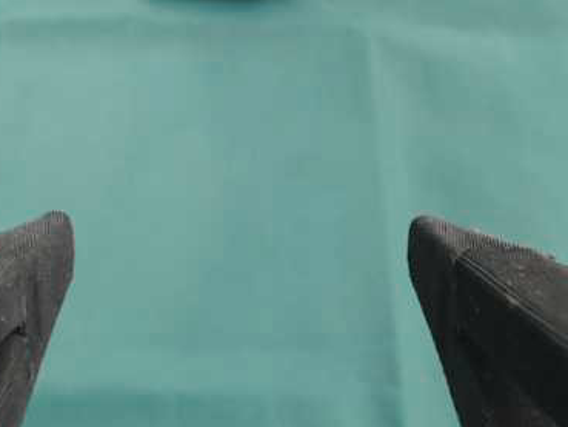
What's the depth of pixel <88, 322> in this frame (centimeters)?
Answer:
Maybe 48.3 cm.
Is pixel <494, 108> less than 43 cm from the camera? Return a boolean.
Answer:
false
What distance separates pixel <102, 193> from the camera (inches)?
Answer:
That's 20.9 in.
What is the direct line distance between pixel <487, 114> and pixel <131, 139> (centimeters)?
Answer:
My estimate is 21.0 cm.
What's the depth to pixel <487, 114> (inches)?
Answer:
About 23.2 in.
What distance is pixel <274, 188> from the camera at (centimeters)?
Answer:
It's 54.2 cm away.
